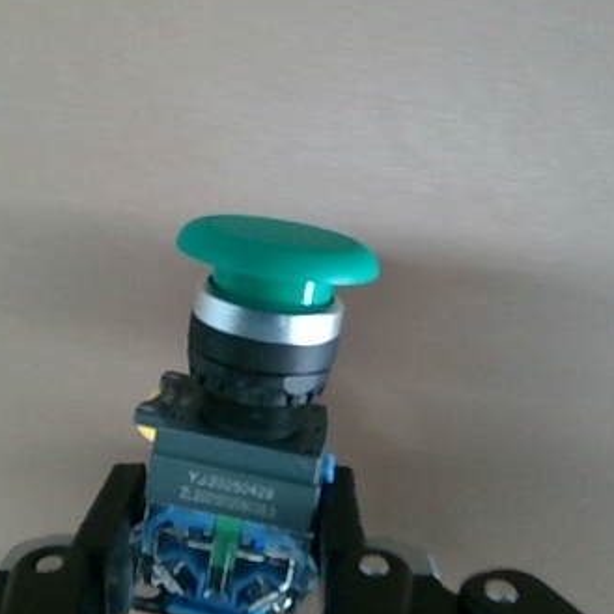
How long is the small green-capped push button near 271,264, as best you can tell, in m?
It's 0.037m long.
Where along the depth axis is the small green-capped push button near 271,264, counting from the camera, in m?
The depth is 0.131m.
